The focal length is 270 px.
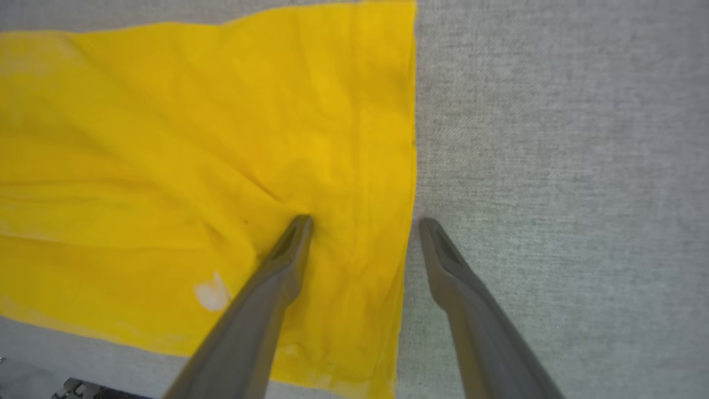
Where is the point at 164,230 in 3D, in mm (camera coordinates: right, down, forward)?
(-79, 13, 112)

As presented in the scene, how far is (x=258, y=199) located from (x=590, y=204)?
116 millimetres

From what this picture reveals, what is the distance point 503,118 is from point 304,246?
78 mm

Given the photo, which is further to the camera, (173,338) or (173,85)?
(173,338)

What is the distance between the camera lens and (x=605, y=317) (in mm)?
95

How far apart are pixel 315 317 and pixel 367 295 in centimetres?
2.3

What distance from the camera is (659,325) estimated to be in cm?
9.3

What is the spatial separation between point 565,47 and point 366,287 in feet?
0.34

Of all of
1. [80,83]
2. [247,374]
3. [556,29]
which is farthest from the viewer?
[80,83]

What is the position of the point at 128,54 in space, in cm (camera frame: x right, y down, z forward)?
(-8.8, -5.6, 10.3)

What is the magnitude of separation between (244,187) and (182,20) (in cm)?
6.7

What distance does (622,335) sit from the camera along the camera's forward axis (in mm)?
96

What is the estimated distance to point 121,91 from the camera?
0.11 meters

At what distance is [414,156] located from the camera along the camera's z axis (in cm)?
9.5

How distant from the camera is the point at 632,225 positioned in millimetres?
89

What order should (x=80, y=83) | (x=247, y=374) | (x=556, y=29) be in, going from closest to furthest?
(x=247, y=374), (x=556, y=29), (x=80, y=83)

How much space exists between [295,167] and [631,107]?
0.365 ft

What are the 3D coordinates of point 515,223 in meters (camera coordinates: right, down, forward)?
(0.055, 0.008, 0.094)

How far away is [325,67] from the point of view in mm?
90

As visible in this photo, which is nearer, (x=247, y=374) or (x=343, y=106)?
(x=247, y=374)

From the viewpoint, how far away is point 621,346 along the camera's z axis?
0.10 m

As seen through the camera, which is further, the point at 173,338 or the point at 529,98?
the point at 173,338

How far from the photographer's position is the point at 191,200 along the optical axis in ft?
0.34
